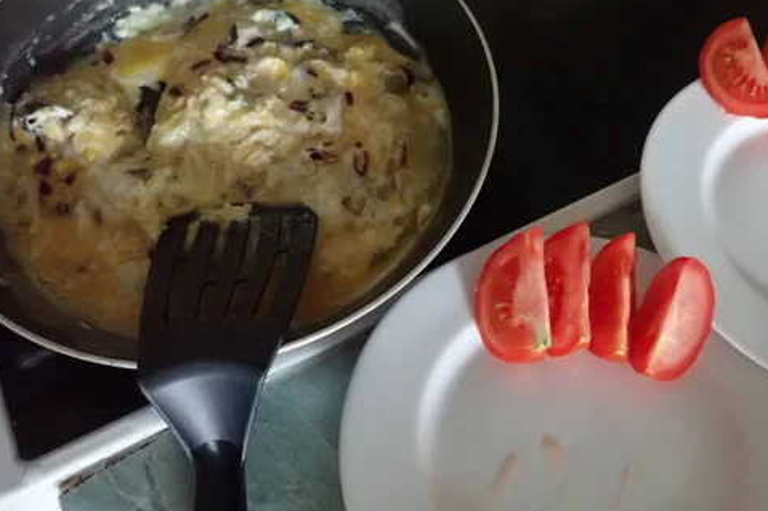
Is it the tomato slice @ (568,289) or the scrambled egg @ (218,148) that's closer to the camera? Format: JSON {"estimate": "tomato slice"}
What's the distance to the slotted spatula head @ (225,289) from the camera position in centimetres? Round it. Format: JSON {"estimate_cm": 65}
Between the spot at (282,194) and the spot at (755,482), which is further from where the shot was taken? Format: JSON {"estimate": "spot at (282,194)"}
